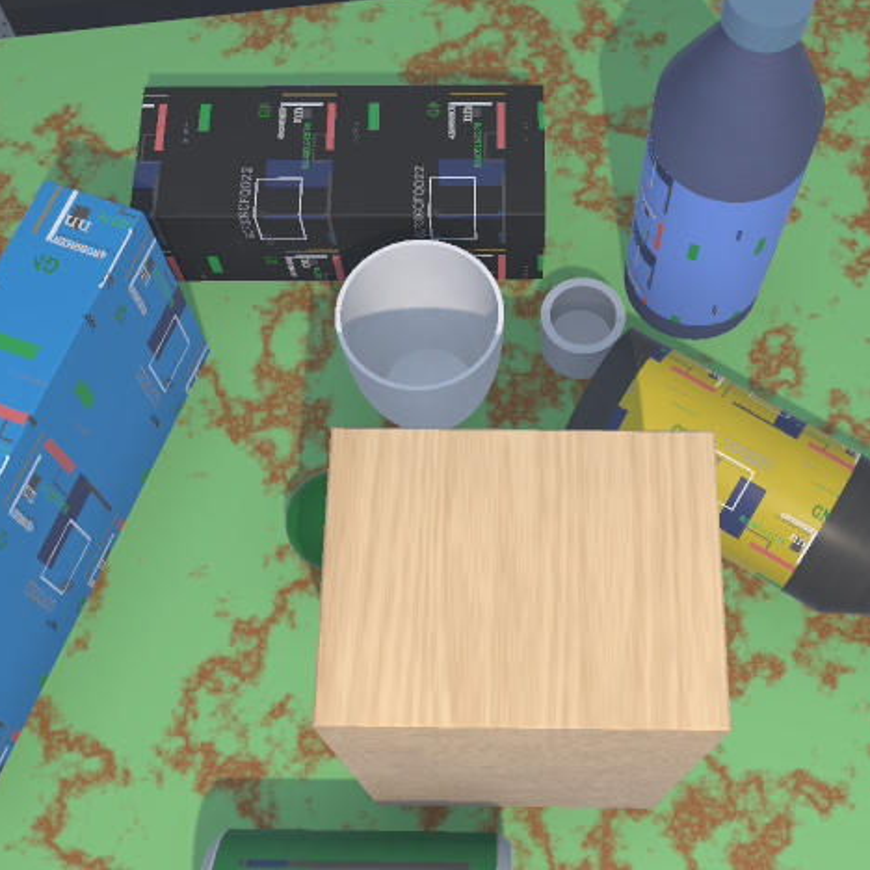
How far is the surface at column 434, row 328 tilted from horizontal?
73°
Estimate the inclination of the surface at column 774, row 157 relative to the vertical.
25°
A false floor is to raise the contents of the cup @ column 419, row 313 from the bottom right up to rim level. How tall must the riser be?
3.0 inches
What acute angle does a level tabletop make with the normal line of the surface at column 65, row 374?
1°
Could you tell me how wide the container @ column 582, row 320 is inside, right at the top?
1.2 inches
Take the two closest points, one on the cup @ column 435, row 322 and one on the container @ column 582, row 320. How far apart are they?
0.9 inches
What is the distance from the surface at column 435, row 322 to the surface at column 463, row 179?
2.6 inches
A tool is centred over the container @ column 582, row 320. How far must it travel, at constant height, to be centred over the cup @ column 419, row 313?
2.9 inches
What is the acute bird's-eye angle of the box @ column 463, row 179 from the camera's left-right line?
1°
